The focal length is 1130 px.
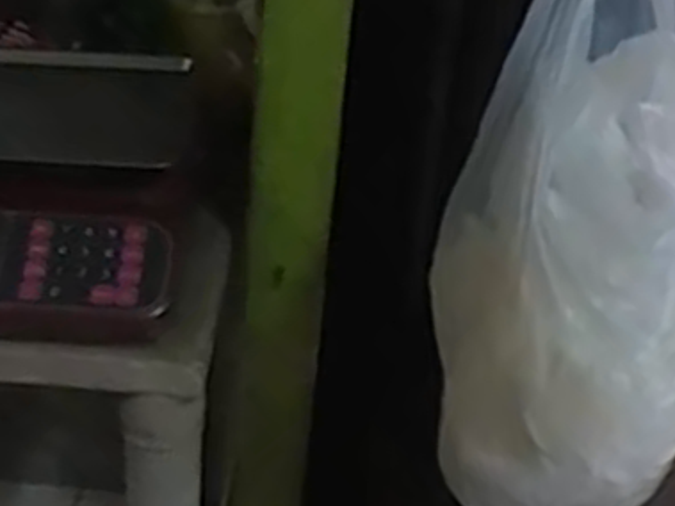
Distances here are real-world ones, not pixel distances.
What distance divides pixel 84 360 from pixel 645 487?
0.409 metres

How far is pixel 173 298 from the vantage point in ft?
2.747

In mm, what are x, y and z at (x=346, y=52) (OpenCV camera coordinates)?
(7, -162, 915)

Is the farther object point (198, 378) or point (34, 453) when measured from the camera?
point (34, 453)

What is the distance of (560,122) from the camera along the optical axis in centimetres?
66.6

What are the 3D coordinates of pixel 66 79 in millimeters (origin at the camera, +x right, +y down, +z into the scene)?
(-252, -162, 1045)

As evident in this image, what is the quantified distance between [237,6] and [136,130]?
160 millimetres

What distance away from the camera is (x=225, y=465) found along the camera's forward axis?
3.645 feet

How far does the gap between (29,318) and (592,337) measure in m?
0.427

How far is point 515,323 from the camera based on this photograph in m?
0.658

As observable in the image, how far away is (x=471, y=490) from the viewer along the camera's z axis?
0.718m

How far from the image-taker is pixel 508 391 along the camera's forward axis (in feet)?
2.166

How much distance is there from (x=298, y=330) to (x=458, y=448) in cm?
34.4

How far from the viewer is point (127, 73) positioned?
104.8 centimetres

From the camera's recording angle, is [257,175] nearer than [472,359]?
No

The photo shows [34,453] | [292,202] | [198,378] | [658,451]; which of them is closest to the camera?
[658,451]

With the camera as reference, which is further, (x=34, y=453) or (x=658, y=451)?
(x=34, y=453)

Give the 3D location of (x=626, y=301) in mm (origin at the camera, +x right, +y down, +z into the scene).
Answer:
(155, 26, 616)

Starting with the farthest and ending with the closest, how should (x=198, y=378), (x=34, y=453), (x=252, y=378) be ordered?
(x=34, y=453), (x=252, y=378), (x=198, y=378)

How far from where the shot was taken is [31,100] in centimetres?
104.8

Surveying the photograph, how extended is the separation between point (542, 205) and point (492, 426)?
5.35 inches

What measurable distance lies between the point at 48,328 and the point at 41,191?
0.127 m

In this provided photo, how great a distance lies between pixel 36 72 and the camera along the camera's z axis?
1035 millimetres
